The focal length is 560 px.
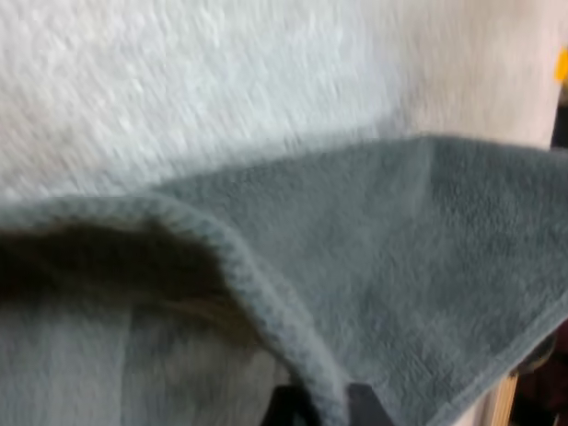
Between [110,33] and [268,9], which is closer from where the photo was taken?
[110,33]

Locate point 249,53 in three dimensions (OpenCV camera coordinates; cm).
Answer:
(-1.1, -5.2, 18.6)

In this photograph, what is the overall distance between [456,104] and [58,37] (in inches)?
10.59

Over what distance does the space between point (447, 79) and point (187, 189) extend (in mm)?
229

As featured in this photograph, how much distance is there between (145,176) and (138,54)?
34 mm

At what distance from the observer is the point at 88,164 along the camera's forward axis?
149 millimetres

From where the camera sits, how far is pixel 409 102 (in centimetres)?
29.4

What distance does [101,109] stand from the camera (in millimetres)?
148

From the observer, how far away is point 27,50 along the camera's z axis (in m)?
0.128

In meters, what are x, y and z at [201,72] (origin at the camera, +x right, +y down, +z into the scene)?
(-0.025, -0.043, 0.172)

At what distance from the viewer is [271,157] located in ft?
0.474

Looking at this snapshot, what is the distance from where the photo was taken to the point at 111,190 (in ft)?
0.512

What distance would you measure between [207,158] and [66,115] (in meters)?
0.046

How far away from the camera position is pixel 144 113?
0.520 ft

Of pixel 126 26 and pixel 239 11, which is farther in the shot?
pixel 239 11

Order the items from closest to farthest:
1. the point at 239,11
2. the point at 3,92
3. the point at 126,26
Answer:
the point at 3,92
the point at 126,26
the point at 239,11

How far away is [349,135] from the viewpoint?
24.8 cm
